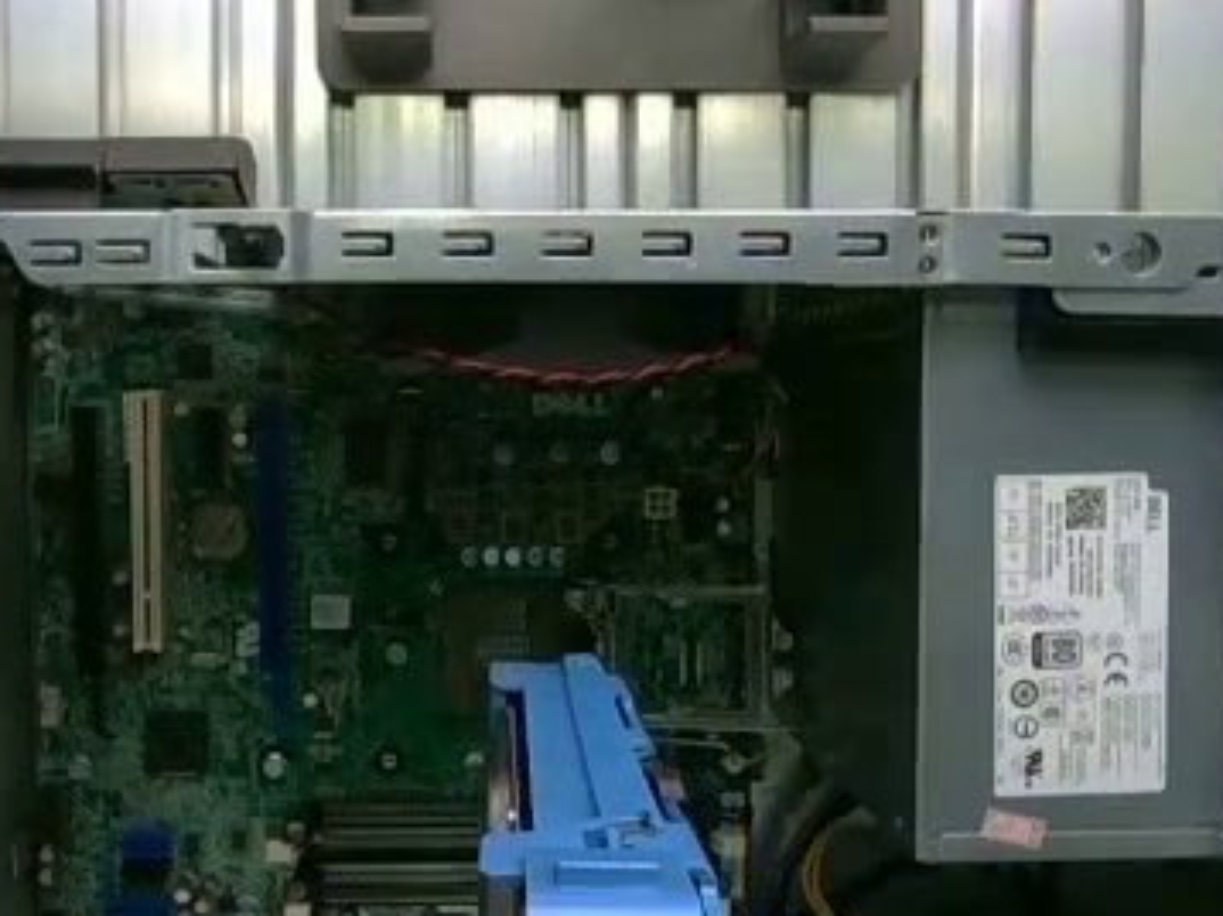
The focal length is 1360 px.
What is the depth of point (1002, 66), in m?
0.478
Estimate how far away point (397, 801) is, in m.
0.462
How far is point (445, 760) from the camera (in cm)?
46.3
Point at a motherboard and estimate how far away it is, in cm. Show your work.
Position in the image: (305, 521)
Edge pixels: (40, 652), (785, 645)
Size in pixels = √((785 − 40)² + (652 − 645)²) = 745 px
Actual size ≈ 25.0 cm
Distance from the camera = focal length × actual size ÷ size in pixels = 1360 × 25.0 ÷ 745 = 45.6 cm
